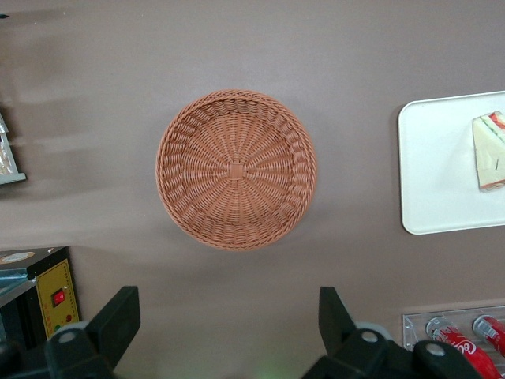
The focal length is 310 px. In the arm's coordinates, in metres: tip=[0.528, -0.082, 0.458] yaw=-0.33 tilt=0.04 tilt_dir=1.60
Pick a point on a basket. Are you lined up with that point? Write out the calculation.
Basket: pixel (236, 168)
Where the gripper would land: (250, 191)
Error right in the picture ~ -0.027 m
Error up in the picture ~ 0.046 m
Picture right, in the arm's axes = (cos(yaw), sin(yaw)) = (cos(-0.33), sin(-0.33)) = (0.946, -0.324)
Picture up, in the arm's axes = (-sin(yaw), cos(yaw)) = (0.324, 0.946)
Move = error right * picture right + error up * picture up = -0.027 * (0.946, -0.324) + 0.046 * (0.324, 0.946) = (-0.011, 0.052) m
Target = tip + move = (0.528, -0.082) + (-0.011, 0.052) = (0.517, -0.030) m
Distance to move = sqrt((-0.011)**2 + 0.052**2) = 0.053 m
Lined up (within 0.02 m)? 0.053 >= 0.02, so no
